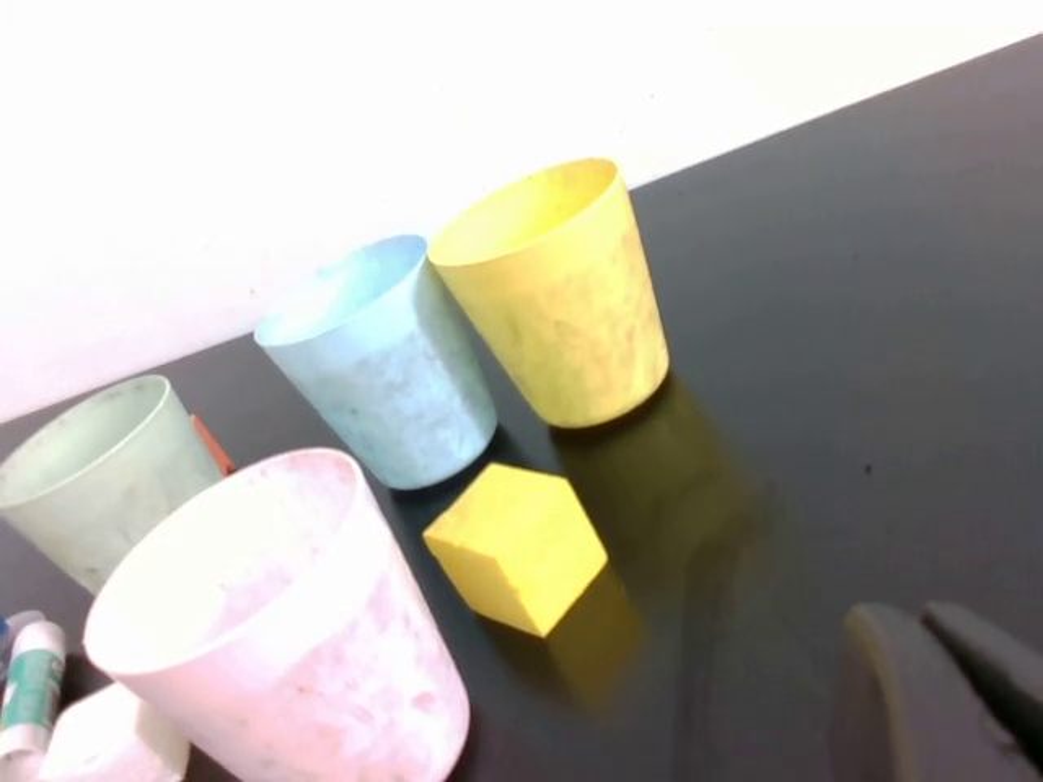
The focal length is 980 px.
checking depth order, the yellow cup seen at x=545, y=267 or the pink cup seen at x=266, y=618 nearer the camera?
The pink cup

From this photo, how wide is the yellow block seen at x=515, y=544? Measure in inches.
1.9 inches

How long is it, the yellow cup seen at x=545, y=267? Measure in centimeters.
10.6 centimeters

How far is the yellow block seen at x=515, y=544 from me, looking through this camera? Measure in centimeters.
29.1 centimeters

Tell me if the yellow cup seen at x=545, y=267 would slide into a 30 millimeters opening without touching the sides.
Nope

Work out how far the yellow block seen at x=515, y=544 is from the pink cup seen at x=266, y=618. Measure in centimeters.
9.5 centimeters

